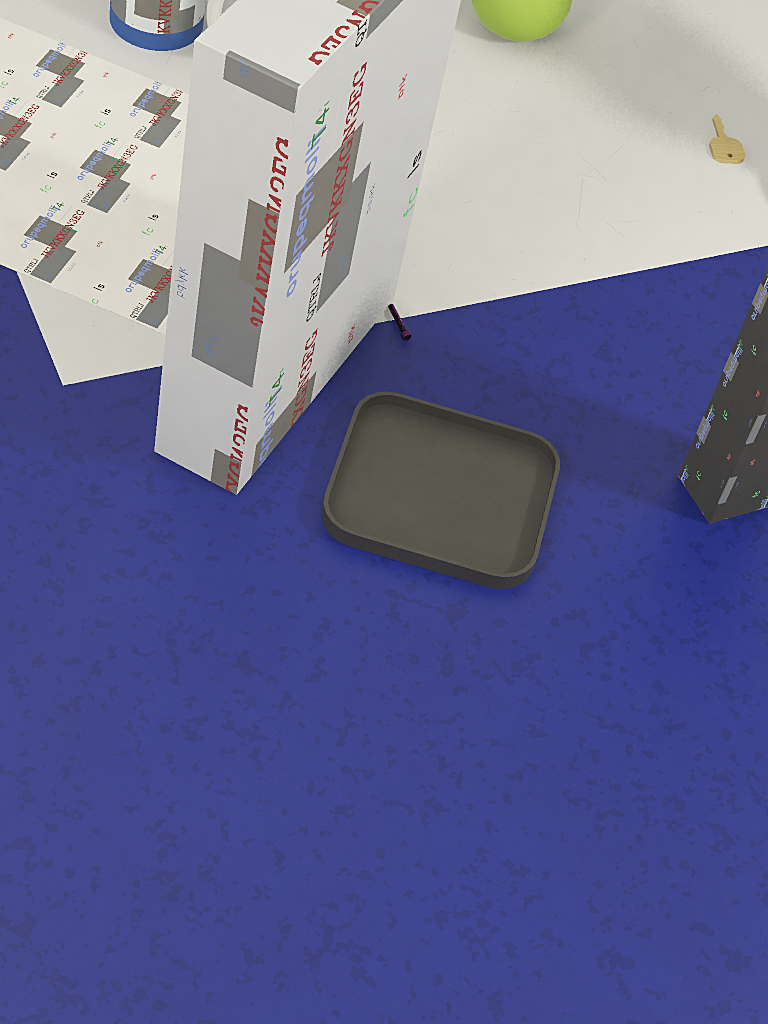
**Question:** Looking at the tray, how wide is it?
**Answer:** approximately 0.4 ft

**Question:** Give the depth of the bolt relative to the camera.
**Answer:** approximately 4.1 ft

